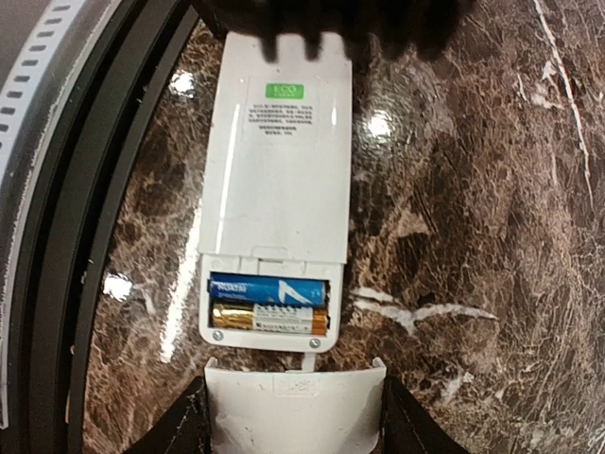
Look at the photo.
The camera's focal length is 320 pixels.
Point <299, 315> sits 114 millimeters from the camera.
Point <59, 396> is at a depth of 124 millimeters.
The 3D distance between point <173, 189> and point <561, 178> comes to 199 millimeters.
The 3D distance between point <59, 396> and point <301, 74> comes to 197 millimeters.
